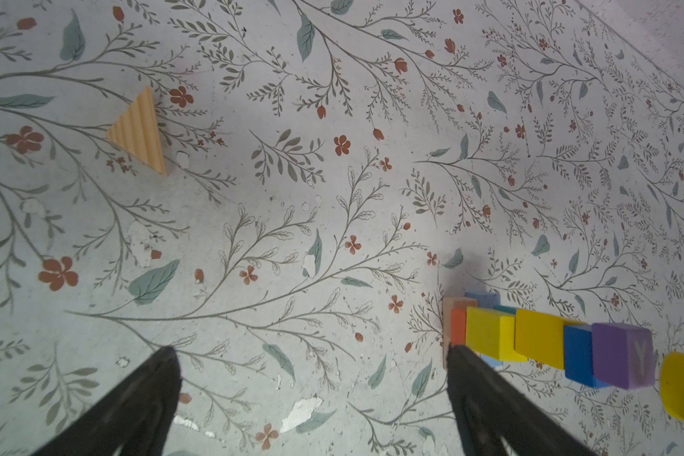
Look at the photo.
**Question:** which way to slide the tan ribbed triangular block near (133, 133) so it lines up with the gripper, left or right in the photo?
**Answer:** Right.

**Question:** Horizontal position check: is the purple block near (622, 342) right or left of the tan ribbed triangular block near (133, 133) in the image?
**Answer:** Right.

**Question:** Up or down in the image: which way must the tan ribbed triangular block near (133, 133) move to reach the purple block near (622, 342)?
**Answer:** Down.

